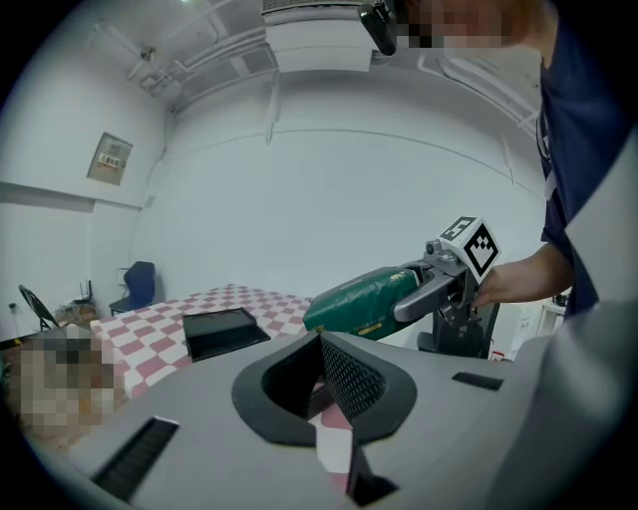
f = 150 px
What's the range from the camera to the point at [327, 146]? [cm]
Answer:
105.6 centimeters.
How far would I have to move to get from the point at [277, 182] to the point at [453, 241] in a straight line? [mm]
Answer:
1213 millimeters.
